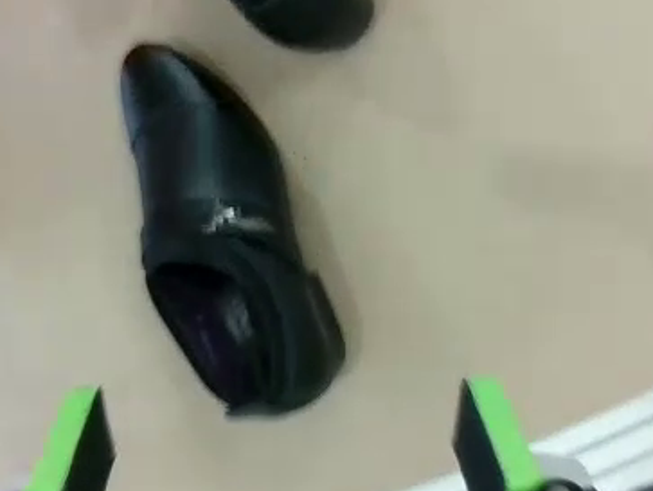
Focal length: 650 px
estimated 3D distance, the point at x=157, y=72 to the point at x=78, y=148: 0.13 metres
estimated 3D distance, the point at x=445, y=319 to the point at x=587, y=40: 0.20 metres
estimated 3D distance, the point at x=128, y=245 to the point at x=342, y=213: 0.18 metres
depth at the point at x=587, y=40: 0.36 metres
